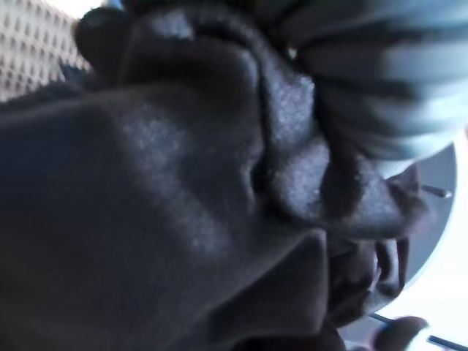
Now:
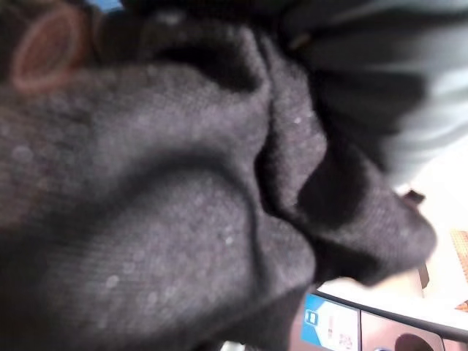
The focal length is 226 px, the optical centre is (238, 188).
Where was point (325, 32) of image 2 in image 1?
on the gripper
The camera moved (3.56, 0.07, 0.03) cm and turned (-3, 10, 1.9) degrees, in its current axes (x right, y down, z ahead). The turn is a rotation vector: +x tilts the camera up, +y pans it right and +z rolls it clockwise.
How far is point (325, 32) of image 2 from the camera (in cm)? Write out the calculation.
Same point in image 1: it moves with the camera, so can't triangulate
Depth by eye ≈ 5.0 cm
